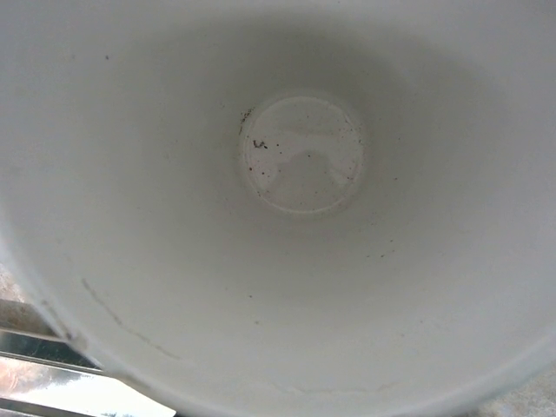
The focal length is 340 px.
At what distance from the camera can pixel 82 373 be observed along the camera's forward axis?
159 millimetres

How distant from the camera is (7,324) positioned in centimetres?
15.8

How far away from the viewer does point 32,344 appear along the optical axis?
0.157m

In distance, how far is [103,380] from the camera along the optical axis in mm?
158

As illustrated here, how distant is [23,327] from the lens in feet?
0.517

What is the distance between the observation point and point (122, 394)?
15.8cm

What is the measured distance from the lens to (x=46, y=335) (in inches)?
6.15
